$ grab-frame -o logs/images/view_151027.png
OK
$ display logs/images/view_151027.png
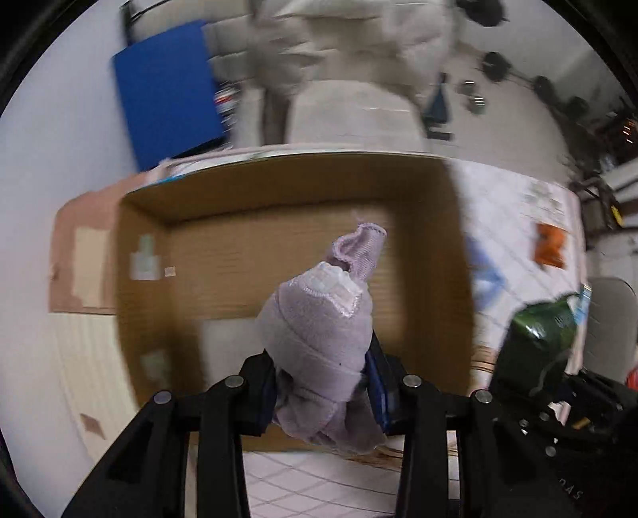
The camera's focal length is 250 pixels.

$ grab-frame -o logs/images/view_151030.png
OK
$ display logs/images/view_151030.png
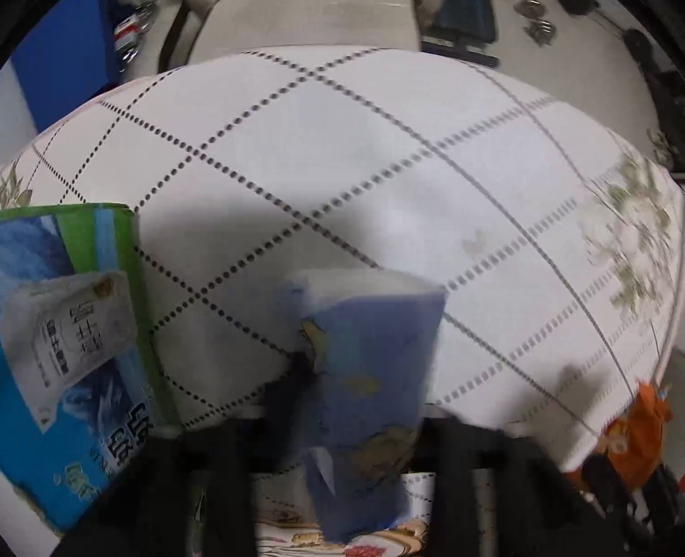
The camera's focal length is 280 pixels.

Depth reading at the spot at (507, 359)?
Somewhere near 123 mm.

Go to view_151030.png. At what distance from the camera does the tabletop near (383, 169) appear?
That's 107 mm.

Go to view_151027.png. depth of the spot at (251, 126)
Looks like 604 mm.

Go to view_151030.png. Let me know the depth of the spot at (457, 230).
Estimated at 111 mm.

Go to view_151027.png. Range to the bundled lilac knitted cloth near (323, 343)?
92 mm, roughly.

